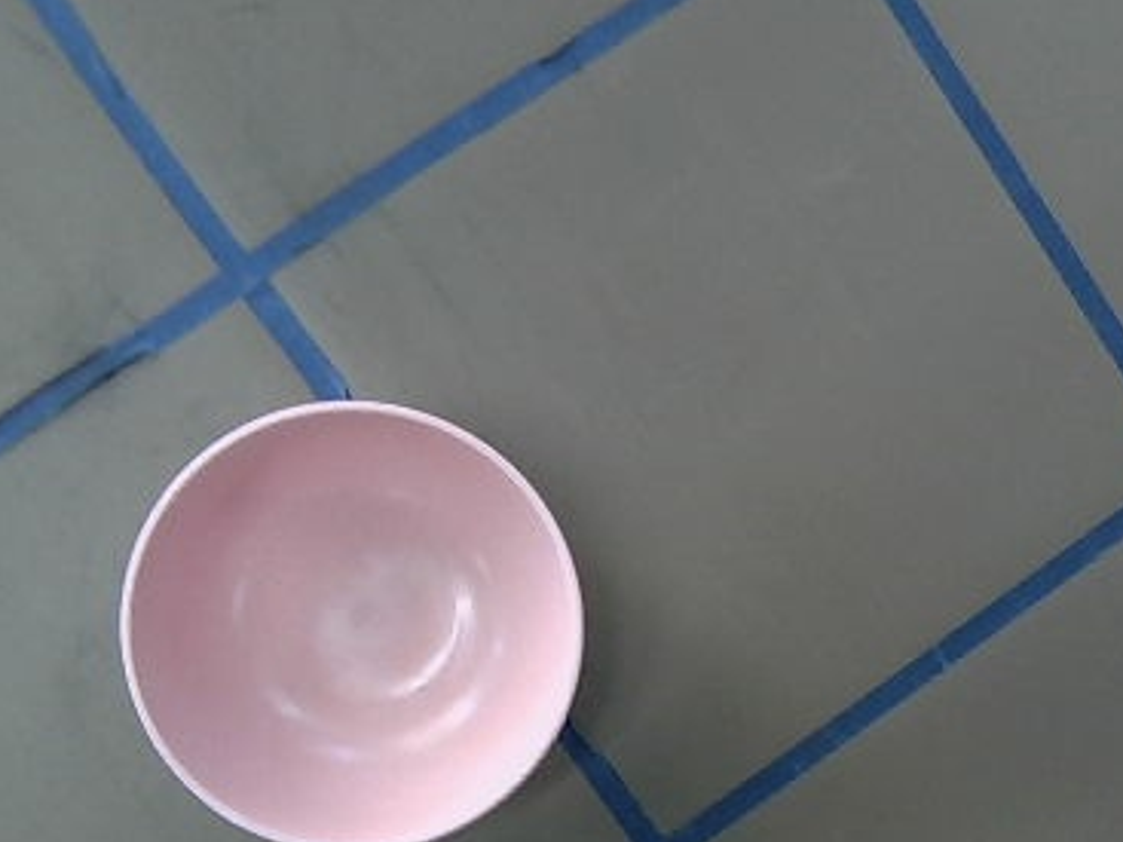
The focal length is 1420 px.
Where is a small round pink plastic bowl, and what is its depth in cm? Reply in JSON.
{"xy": [350, 592], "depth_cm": 47.0}
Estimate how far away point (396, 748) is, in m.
0.463
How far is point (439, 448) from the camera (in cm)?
43.2
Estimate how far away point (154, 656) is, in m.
0.425
